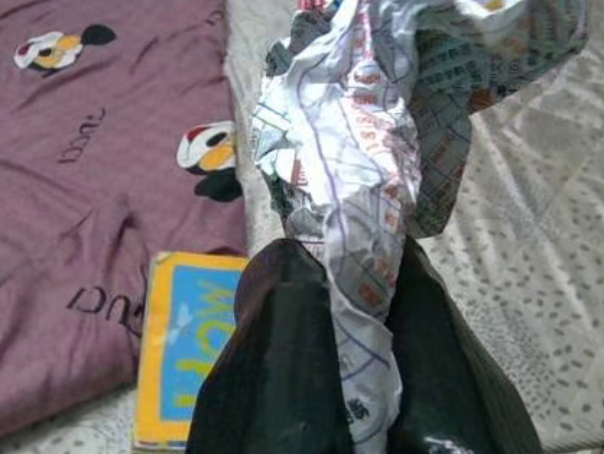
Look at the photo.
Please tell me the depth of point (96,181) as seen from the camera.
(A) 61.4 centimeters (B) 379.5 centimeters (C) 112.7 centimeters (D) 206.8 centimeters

A

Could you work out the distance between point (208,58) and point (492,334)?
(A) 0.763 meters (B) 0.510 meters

B

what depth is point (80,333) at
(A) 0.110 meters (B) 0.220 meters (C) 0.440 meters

C

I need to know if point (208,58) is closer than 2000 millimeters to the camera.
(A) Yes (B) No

A

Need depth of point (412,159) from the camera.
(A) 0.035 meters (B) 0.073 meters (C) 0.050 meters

B

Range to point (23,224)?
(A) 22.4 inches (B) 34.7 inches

A

